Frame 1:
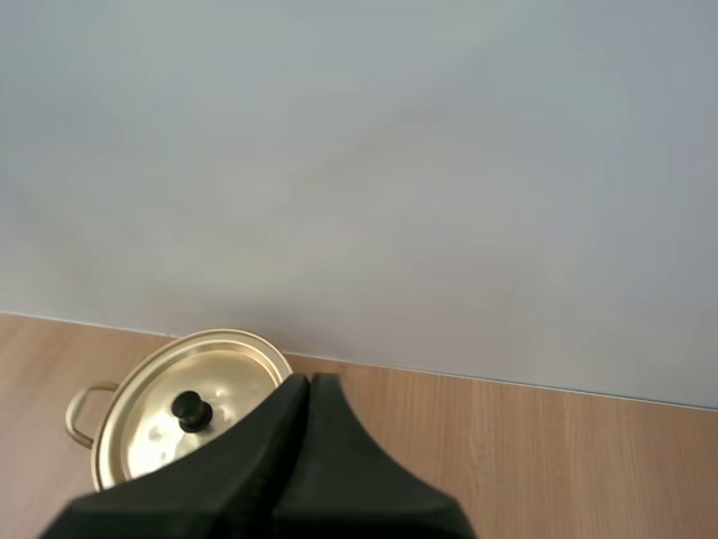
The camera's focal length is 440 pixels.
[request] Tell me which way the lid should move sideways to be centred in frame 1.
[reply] right
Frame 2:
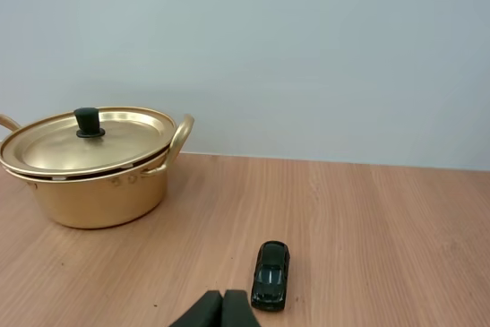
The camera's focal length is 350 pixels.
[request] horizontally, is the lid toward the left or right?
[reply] left
